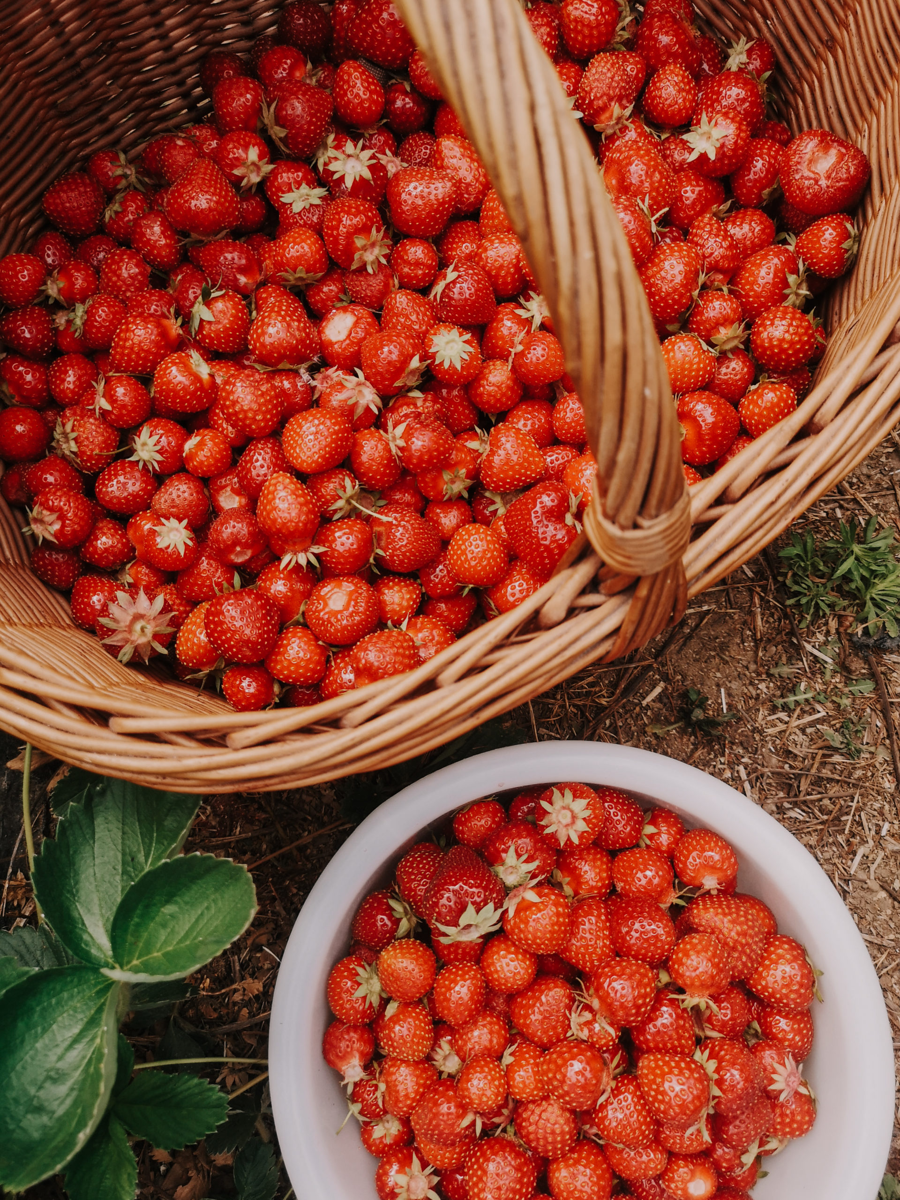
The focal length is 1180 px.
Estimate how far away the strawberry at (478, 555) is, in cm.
46.5
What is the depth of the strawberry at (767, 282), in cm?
47.8
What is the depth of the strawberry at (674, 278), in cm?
47.0
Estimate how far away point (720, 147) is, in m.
0.485
